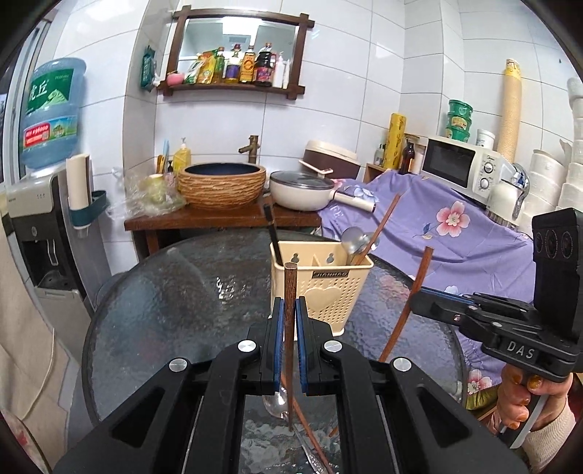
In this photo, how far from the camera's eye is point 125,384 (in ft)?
0.71

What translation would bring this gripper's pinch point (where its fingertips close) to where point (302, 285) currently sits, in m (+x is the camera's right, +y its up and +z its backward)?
(0.015, -0.019, -0.168)

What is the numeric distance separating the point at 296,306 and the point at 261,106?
1.20 metres

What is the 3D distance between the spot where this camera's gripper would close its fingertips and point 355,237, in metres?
0.23

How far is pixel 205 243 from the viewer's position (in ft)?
2.02

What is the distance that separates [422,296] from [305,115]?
1230mm

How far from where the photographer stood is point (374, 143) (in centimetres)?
128.4

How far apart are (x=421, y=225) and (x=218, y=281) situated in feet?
2.79

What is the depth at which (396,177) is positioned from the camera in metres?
1.08

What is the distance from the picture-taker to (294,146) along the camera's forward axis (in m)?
1.18

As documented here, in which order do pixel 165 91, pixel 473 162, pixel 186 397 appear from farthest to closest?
pixel 165 91, pixel 473 162, pixel 186 397

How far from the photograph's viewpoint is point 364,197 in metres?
0.89

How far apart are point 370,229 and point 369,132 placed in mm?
766

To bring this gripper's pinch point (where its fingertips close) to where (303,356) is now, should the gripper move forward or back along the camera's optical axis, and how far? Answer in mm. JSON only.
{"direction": "back", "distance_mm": 55}

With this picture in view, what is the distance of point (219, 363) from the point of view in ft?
0.22

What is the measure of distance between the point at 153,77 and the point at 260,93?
1.884 ft

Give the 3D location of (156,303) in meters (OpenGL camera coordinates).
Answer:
(-0.271, -0.117, -0.380)

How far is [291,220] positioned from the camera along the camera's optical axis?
869mm

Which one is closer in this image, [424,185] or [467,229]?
[467,229]

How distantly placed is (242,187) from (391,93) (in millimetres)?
1209

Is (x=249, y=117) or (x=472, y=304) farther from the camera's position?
(x=249, y=117)

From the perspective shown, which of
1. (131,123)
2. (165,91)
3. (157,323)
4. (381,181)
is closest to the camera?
(157,323)

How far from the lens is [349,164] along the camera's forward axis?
3.492 feet

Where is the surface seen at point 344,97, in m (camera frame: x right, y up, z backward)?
(0.315, 0.879, -1.093)

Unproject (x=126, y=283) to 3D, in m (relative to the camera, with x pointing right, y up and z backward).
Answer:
(-0.380, -0.087, -0.408)

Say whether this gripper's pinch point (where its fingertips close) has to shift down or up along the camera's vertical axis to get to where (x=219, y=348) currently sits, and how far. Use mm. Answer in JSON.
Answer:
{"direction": "down", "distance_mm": 133}

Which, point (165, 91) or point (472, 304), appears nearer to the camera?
point (472, 304)
